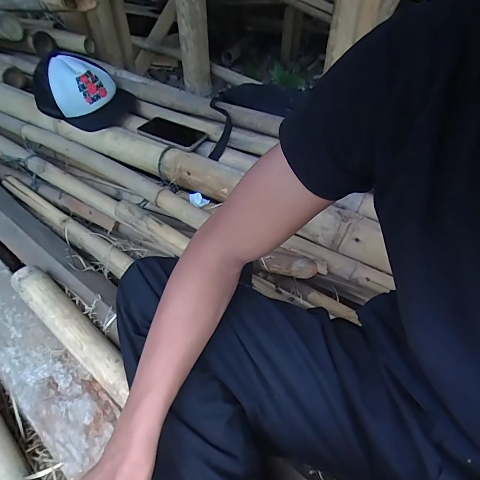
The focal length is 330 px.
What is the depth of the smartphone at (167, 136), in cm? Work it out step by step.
Opposite edges: (143, 123), (201, 143)
Physical size across the view ≈ 14.8 cm
Size in the image = √((201 − 143)² + (143 − 123)²) = 61 px
Depth = focal length × physical size / size in the image = 330 × 14.8 / 61 = 80.1 cm
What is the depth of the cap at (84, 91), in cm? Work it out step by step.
Opposite edges: (34, 70), (132, 111)
Physical size across the view ≈ 27.5 cm
Size in the image = √((132 − 34)² + (111 − 70)²) = 106 px
Depth = focal length × physical size / size in the image = 330 × 27.5 / 106 = 85.6 cm
